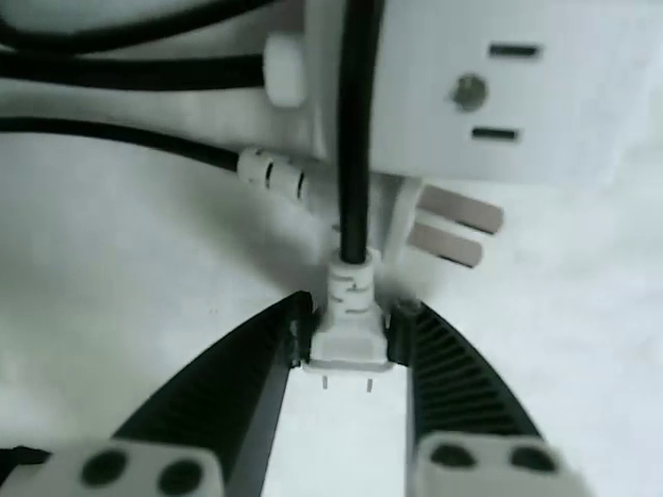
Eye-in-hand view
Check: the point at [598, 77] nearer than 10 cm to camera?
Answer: Yep
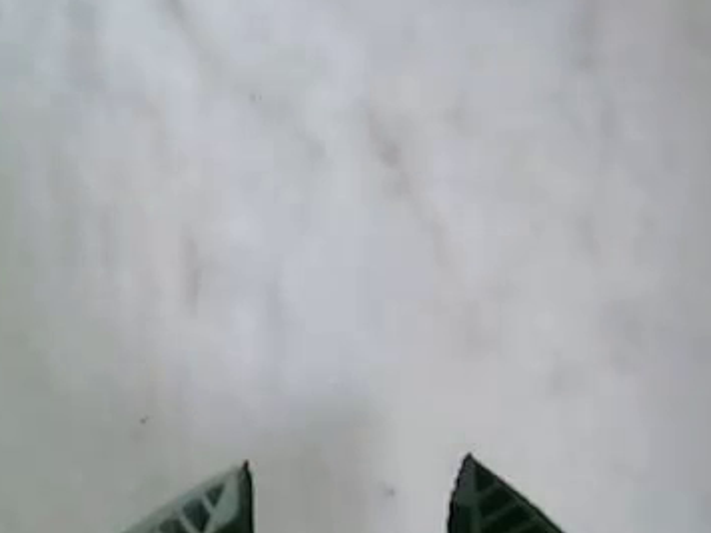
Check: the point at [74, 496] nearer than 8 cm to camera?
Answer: Nope
